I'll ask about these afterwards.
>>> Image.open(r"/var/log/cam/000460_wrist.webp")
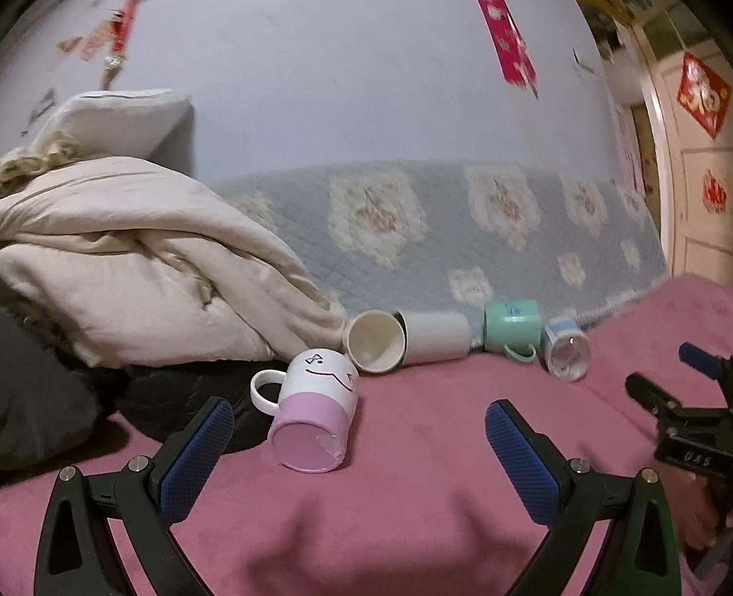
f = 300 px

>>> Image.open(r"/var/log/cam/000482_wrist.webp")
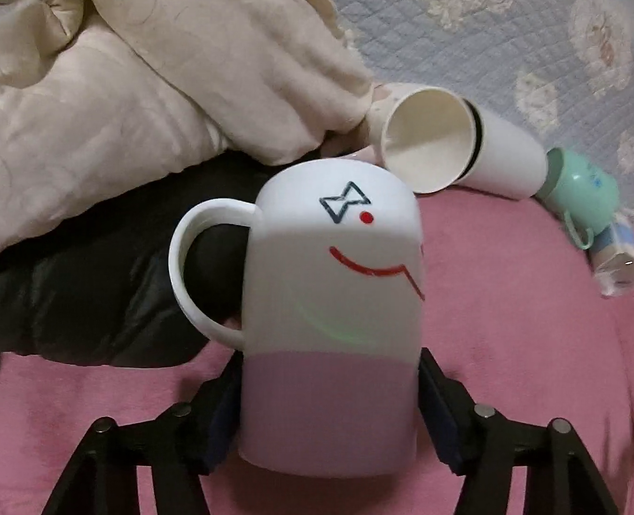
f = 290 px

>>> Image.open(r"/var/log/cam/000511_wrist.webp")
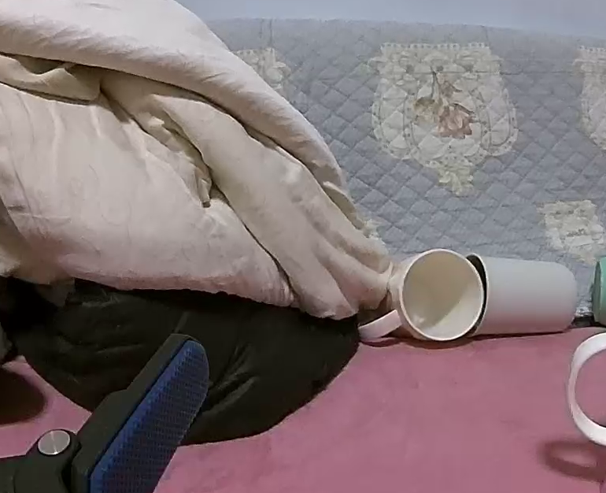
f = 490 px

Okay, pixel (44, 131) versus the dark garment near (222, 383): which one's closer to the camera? Pixel (44, 131)
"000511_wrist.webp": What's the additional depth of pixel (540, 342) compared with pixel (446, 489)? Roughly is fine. 186 mm
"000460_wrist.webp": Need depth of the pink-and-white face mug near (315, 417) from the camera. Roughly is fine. 212 mm
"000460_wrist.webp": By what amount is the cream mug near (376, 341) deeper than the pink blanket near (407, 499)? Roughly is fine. 222 mm
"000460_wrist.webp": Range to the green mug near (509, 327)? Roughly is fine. 425 mm
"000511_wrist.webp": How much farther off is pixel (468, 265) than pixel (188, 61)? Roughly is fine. 108 mm
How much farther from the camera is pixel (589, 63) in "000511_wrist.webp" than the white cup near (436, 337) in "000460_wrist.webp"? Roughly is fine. 142 mm
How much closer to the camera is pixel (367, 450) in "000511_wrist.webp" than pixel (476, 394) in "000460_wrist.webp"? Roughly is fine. 67 mm
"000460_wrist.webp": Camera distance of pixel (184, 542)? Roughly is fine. 129 mm
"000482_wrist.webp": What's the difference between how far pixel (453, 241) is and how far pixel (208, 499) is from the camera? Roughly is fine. 105 mm
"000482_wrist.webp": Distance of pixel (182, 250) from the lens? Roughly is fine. 107 mm
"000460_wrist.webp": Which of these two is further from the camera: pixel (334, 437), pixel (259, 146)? Pixel (259, 146)
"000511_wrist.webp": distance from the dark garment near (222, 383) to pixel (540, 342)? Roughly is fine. 300 mm
